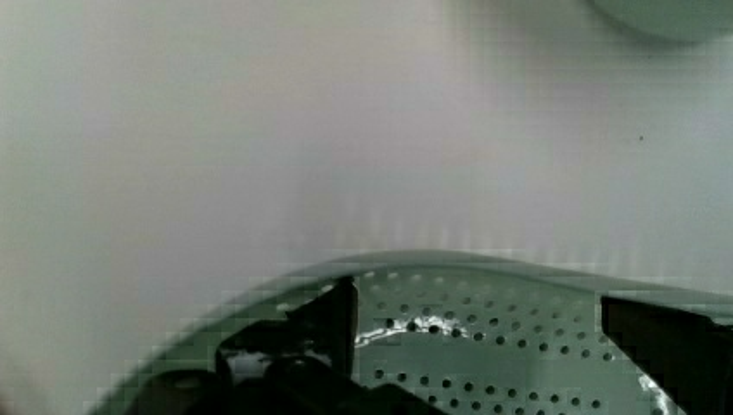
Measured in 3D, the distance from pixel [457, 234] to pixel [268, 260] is 0.067m.
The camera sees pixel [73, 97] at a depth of 0.191m.
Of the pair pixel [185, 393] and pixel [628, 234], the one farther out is pixel [628, 234].
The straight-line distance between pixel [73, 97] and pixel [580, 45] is 0.176m.
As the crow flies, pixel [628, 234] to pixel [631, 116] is 0.040m.
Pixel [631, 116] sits 0.177m from the camera.
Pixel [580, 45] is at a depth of 0.176m.
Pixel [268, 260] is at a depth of 0.189m.
